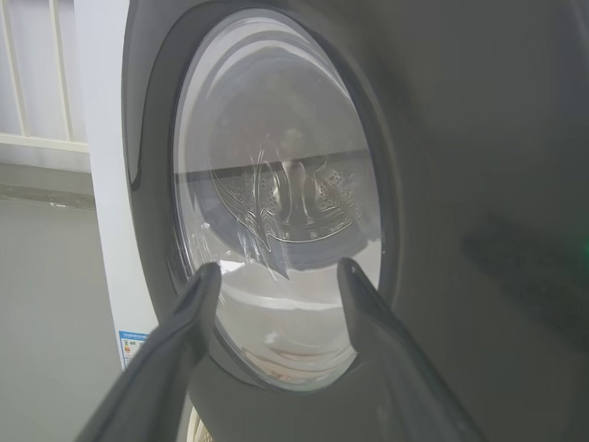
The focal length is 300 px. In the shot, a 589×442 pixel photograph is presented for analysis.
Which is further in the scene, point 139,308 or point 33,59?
point 33,59

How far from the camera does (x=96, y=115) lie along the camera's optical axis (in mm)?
389

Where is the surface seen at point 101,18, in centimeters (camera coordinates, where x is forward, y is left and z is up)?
(35.1, 22.5, 23.7)

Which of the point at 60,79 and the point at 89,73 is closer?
the point at 89,73

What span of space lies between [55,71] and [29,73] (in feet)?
0.354

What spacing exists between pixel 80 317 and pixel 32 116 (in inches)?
39.70

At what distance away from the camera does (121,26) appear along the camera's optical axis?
0.352m

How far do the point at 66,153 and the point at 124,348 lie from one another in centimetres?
127.2

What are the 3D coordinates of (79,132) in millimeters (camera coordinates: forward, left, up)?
(1262, 907, 375)

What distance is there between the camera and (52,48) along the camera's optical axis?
1128 mm

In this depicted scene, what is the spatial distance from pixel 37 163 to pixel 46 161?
4.8cm

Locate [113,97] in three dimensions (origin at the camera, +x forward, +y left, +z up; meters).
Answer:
(0.382, 0.228, 0.156)

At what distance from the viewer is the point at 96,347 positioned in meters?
0.653

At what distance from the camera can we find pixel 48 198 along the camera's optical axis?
1.282m

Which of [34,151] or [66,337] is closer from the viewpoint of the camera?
[66,337]

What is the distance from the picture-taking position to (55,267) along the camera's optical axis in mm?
889

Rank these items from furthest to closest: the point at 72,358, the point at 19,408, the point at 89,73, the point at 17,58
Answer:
the point at 17,58, the point at 72,358, the point at 19,408, the point at 89,73

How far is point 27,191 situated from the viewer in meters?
1.269

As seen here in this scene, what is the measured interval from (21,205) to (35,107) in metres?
0.411

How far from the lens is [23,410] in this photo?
50.2cm

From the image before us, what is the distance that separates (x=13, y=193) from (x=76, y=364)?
1095mm

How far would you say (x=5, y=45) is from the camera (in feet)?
3.606

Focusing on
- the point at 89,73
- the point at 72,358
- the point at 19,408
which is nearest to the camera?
the point at 89,73
